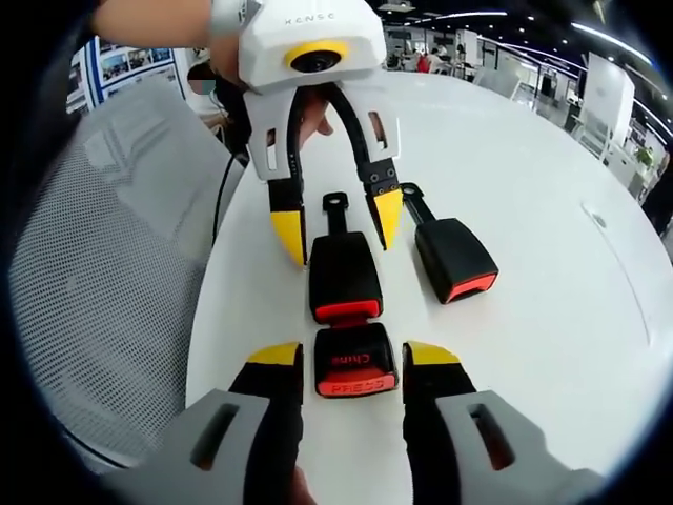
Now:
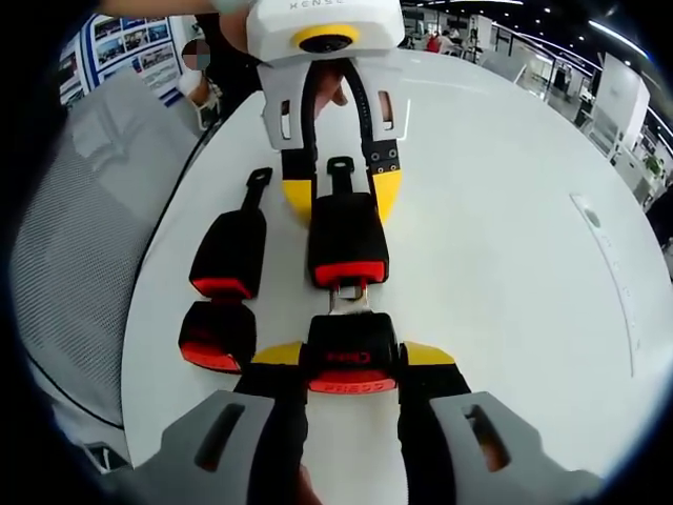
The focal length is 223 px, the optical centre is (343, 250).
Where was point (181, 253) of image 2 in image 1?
[262, 280]
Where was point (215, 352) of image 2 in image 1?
[372, 375]
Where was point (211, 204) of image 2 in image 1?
hidden
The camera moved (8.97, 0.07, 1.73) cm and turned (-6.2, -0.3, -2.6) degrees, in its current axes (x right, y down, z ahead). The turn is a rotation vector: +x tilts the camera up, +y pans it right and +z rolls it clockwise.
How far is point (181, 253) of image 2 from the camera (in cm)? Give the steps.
In image 1: (262, 280)
Lens distortion: too large to triangulate
Depth by eye ≈ 18.4 cm
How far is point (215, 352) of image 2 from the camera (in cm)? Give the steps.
In image 1: (372, 375)
Lens distortion: too large to triangulate
Depth by eye ≈ 10.5 cm
